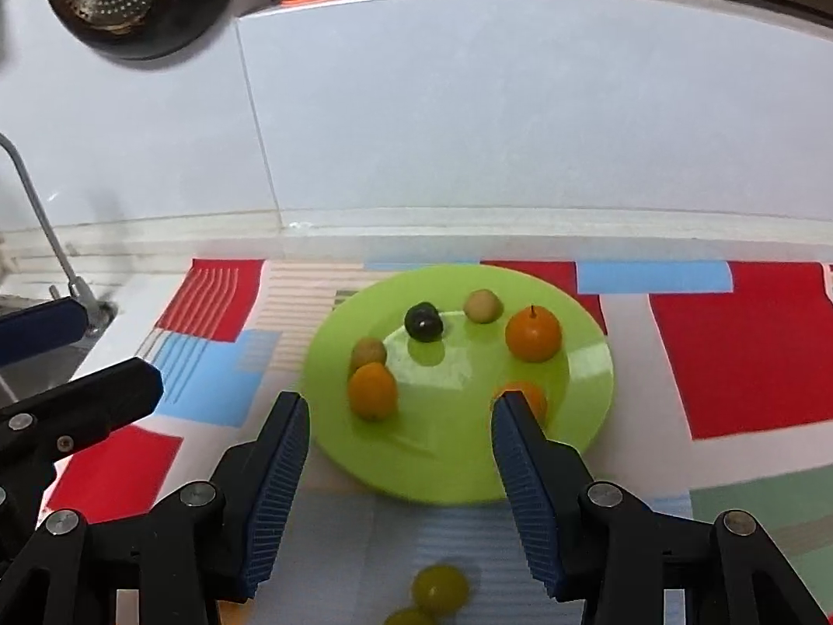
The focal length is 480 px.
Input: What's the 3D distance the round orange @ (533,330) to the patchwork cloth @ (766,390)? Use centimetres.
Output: 19.8
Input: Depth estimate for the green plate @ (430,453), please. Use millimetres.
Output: 282
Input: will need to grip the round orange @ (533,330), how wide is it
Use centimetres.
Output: 4.0
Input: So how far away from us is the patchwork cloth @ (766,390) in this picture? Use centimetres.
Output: 27.8
